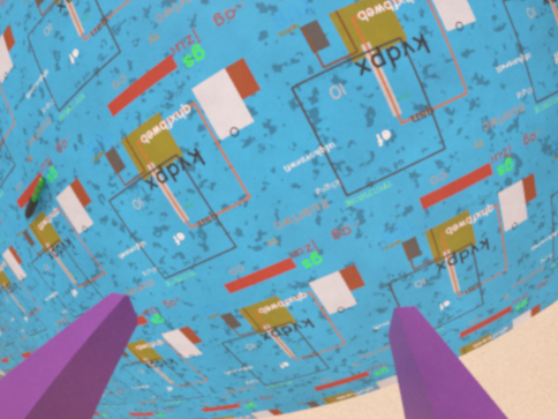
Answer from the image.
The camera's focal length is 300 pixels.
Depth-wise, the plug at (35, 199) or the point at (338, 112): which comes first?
the point at (338, 112)
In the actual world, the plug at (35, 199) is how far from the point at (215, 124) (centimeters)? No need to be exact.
19 cm
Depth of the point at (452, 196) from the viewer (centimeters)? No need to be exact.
19 cm
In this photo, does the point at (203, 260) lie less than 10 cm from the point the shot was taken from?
no
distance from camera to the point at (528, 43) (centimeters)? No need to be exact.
14 cm
